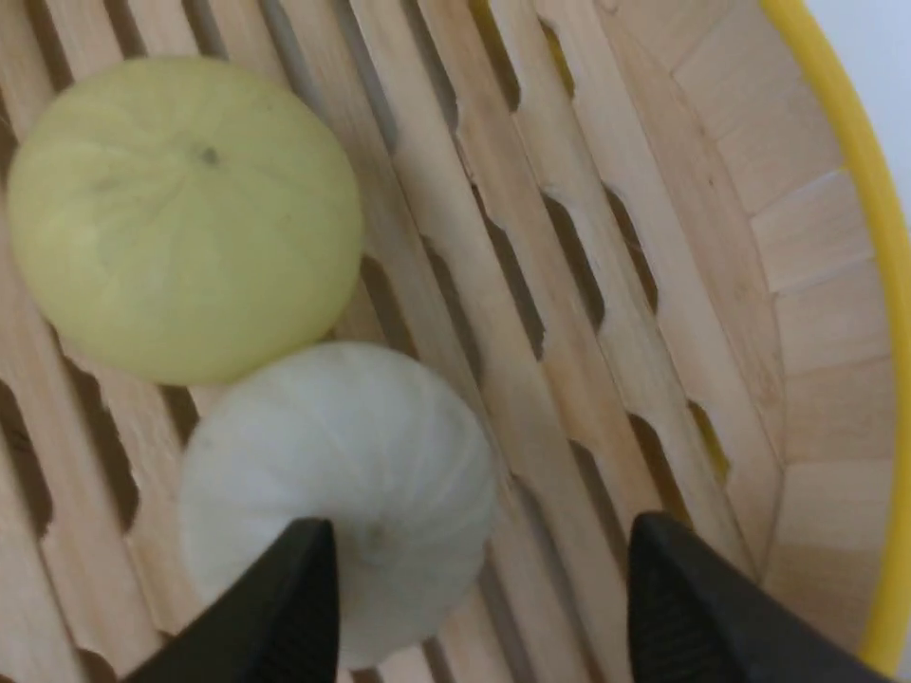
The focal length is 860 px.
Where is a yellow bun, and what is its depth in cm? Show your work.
Location: (186, 202)
Edge pixels: (31, 290), (338, 143)
Span in pixels = √((338 − 31)² + (290 − 143)²) = 340 px
Real span ≈ 6.1 cm
Depth = focal length × real span ÷ span in pixels = 860 × 6.1 ÷ 340 = 15.4 cm
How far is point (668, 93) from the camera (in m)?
0.20
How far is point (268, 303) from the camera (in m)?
0.15
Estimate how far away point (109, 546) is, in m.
0.16
